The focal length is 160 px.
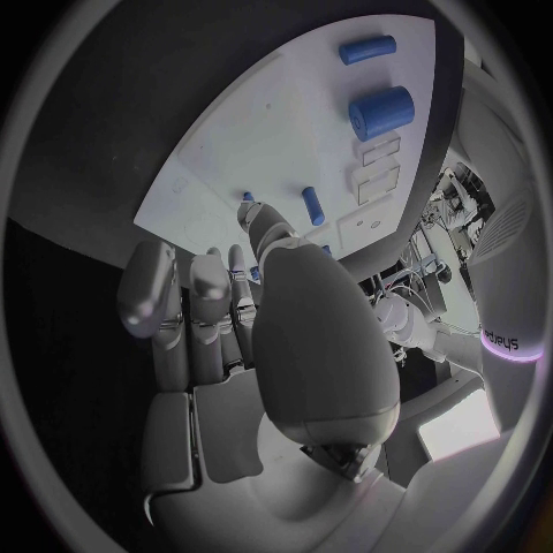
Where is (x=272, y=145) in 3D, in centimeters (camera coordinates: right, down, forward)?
(0.0, -9.1, 11.8)

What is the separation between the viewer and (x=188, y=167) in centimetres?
11.1

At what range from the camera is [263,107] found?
0.296ft

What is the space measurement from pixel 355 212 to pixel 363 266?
325mm

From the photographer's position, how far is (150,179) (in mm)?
120

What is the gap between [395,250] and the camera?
459 millimetres

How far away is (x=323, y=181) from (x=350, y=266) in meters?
0.353

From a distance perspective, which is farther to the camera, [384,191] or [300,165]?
[384,191]

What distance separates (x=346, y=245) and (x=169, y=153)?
0.347 m

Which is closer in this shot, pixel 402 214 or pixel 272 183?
pixel 272 183

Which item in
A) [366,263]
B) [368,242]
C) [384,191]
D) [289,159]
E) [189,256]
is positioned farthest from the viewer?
[366,263]

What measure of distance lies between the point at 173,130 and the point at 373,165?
0.216 m

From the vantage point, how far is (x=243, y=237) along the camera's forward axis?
235 mm

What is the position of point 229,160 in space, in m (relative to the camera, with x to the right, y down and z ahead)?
(-0.037, -0.081, 0.119)

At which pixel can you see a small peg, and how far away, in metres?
(313, 204), 0.159 metres

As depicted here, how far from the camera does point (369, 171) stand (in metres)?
0.153

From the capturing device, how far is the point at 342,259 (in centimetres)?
40.3

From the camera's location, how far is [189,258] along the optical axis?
0.807 ft
